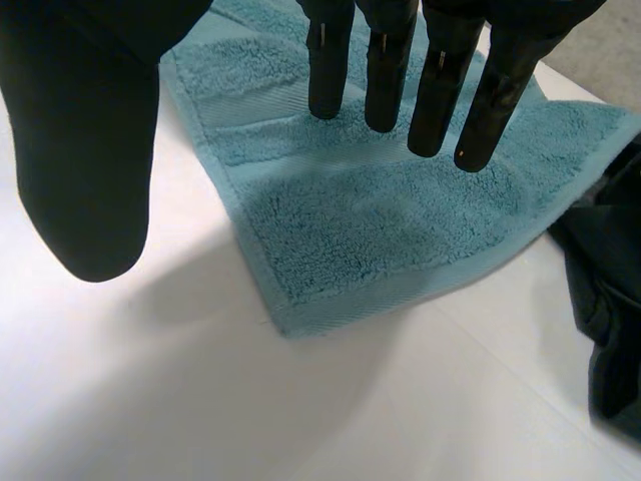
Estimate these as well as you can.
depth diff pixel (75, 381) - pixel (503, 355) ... -6.1 cm.
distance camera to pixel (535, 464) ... 15.1 cm.
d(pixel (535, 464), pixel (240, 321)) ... 12.7 cm.
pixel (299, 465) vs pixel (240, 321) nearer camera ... Pixel (299, 465).
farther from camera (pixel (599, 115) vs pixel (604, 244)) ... Pixel (599, 115).
